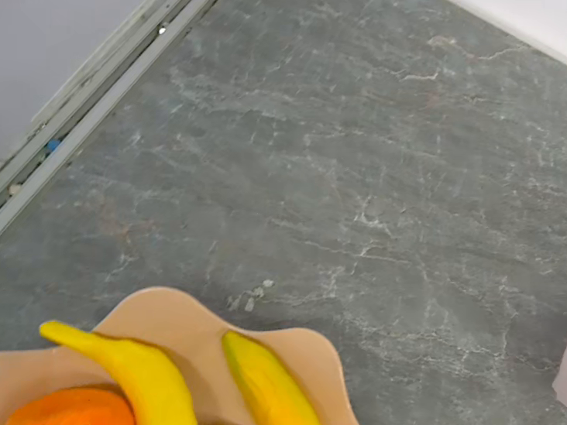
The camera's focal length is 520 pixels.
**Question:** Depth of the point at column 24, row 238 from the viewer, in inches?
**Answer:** about 17 inches

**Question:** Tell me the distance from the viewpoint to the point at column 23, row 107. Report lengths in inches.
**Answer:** about 20 inches

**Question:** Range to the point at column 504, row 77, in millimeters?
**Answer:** about 564 millimeters

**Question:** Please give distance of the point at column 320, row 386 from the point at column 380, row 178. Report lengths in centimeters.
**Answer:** about 21 centimeters

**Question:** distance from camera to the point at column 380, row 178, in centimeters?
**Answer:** about 48 centimeters

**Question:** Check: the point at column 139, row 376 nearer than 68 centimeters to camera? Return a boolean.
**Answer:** true

